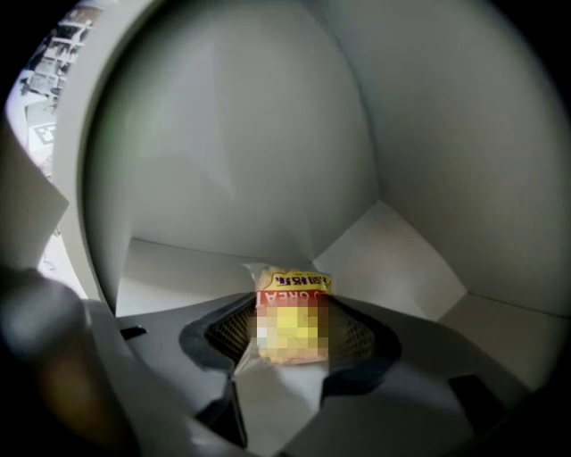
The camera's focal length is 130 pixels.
please estimate depth for the surface at (219, 310)
In metres, please.
0.065 meters.
how far the surface at (227, 224) from the surface at (274, 307)
In metres, please.
Somewhere around 0.097 meters.
Point to a yellow snack packet, then give the depth in metres. Write "None" for anything that's not in the picture.
(294, 288), 0.095 meters
